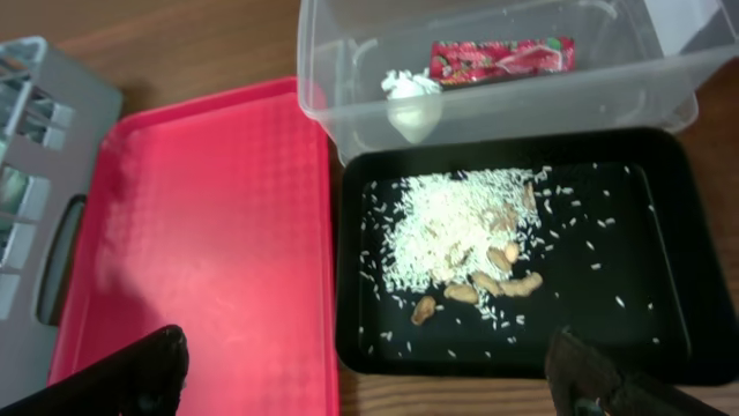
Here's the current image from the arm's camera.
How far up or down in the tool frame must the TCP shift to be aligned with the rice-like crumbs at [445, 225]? 83mm down
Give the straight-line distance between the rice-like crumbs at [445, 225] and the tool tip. 251mm
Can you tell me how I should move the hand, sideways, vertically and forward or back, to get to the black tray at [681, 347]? 226mm to the right, 131mm down and 131mm forward
